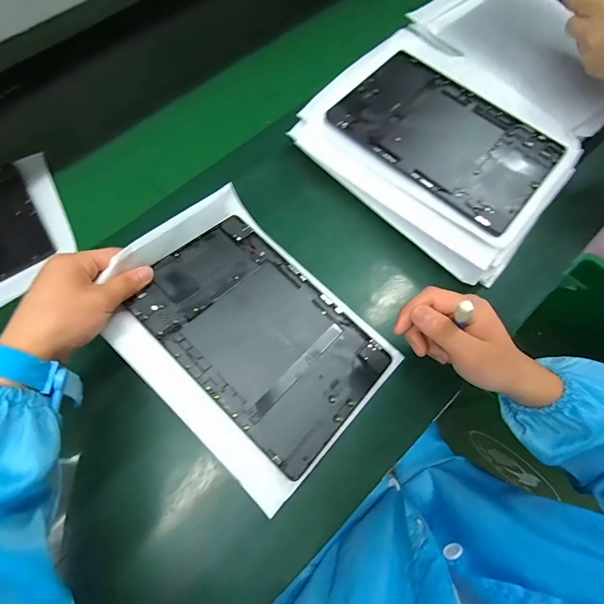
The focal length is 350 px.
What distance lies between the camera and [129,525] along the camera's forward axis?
0.327 meters

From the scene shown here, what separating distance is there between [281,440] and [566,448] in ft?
0.799

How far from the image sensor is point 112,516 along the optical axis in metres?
0.326

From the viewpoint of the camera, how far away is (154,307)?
1.079 feet

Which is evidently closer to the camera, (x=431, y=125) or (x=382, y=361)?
(x=382, y=361)

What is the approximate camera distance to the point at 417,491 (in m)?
0.426

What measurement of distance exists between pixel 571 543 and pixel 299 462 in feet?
0.738

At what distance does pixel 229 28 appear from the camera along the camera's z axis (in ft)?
2.040

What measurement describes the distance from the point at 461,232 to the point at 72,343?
0.374 m

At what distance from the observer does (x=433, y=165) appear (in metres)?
0.384

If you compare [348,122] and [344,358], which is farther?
[348,122]

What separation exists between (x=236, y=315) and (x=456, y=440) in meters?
0.652

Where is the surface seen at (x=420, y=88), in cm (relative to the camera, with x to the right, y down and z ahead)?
(14.5, -26.1, 42.9)

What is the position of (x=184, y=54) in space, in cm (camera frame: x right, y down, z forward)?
(-21.7, -45.7, 64.5)

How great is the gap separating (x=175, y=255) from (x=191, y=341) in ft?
0.310

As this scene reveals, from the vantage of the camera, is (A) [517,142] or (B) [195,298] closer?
(B) [195,298]

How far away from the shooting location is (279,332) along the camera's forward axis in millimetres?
348

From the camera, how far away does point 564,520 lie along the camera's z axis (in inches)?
12.01

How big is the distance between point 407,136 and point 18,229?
469 millimetres

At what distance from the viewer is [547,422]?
30.9cm

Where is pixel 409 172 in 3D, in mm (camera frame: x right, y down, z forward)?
(117, -140, 381)

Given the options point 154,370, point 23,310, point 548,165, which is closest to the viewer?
point 23,310

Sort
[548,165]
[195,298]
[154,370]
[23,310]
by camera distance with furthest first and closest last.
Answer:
1. [548,165]
2. [195,298]
3. [154,370]
4. [23,310]
